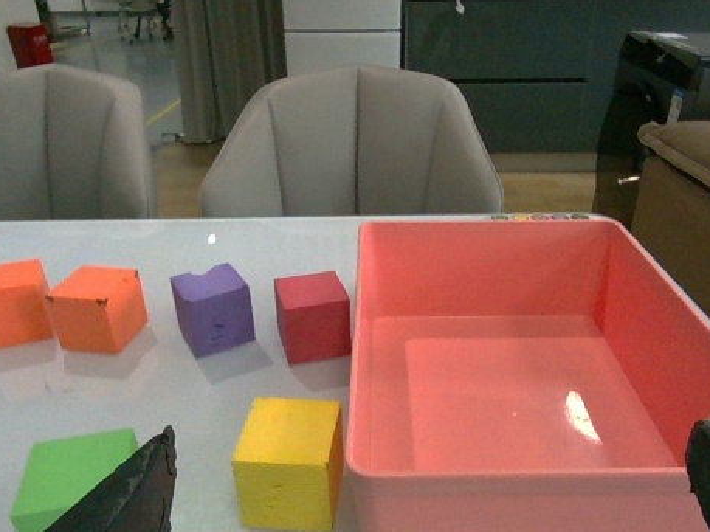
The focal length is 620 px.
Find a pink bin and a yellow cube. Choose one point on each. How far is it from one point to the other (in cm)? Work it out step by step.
Pink bin: at (535, 369), depth: about 54.8 cm
Yellow cube: at (287, 459), depth: about 37.5 cm
Offset in the image plane: about 20.4 cm
Depth offset = 54.8 - 37.5 = 17.3 cm
Distance = sqrt(offset in the image plane^2 + depth offset^2) = sqrt(20.4^2 + 17.3^2) = 26.7 cm
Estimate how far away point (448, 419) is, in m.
0.497
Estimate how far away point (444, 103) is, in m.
1.013
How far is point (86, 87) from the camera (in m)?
1.041
